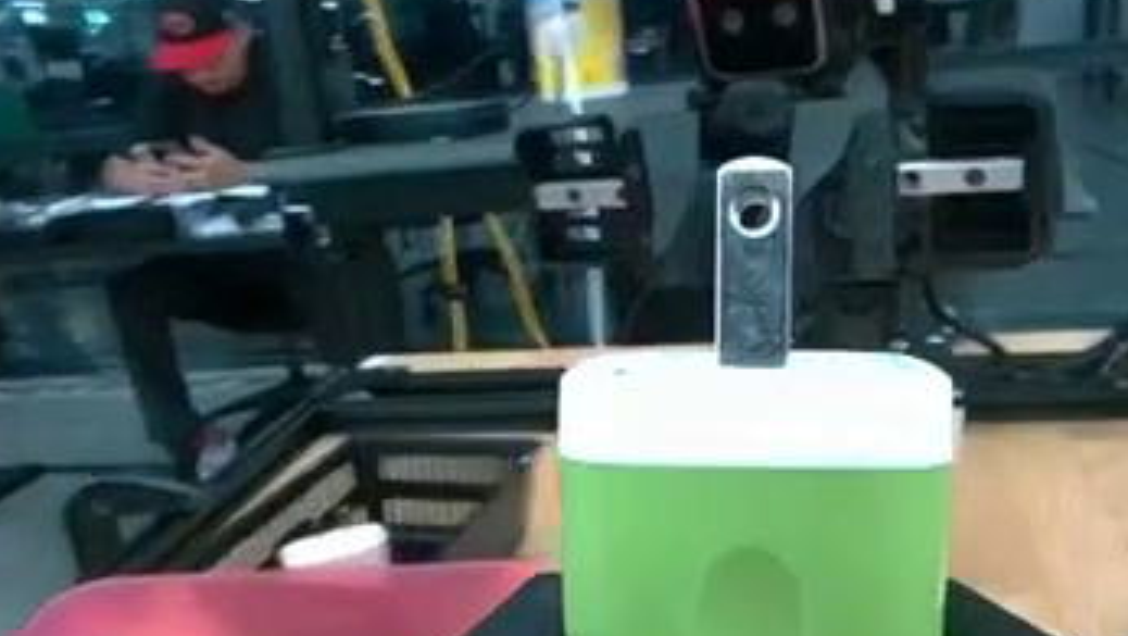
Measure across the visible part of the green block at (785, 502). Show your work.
Physical span ≈ 3.2 cm
Edges: (559, 489), (950, 512)
Span in pixels = √((950 - 559)² + (512 - 489)²) = 392 px
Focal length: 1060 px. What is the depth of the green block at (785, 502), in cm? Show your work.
Depth = focal length · physical span / span in pixels = 1060 · 3.2 / 392 = 8.7 cm
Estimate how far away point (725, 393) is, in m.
0.086
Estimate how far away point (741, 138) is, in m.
0.359
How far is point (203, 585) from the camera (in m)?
0.400
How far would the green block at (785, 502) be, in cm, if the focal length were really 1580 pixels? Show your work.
Depth = focal length · physical span / span in pixels = 1580 · 3.2 / 392 = 12.9 cm
